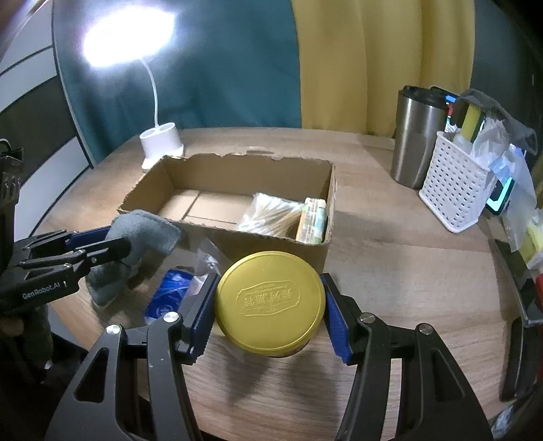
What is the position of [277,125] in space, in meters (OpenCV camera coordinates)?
(0.023, -0.257, 0.512)

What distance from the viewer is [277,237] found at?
6.52 inches

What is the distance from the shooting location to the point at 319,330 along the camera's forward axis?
0.565 feet

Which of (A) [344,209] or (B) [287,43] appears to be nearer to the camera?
(A) [344,209]

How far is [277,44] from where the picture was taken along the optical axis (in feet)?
1.10

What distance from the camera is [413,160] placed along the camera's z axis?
0.870ft

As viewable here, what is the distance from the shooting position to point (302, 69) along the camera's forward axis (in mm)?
371

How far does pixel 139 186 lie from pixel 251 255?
0.776 ft

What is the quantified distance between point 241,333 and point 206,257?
10.4 centimetres

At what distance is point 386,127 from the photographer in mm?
436

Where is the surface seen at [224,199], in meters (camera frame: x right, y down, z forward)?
(-0.065, -0.034, 0.307)

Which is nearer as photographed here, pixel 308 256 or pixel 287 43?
pixel 308 256

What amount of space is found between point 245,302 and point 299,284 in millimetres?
29

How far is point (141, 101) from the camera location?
50.5 centimetres

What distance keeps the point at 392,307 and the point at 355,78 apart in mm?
440

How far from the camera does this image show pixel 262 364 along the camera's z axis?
15.4cm

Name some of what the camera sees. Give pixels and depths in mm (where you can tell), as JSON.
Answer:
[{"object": "glass jar", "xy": [269, 303]}, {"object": "blue packet", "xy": [169, 299], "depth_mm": 186}, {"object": "white perforated basket", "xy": [455, 189]}, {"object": "small pack", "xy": [312, 221], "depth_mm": 198}, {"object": "steel tumbler", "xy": [417, 135], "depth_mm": 234}]

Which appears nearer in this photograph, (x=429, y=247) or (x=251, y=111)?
(x=429, y=247)
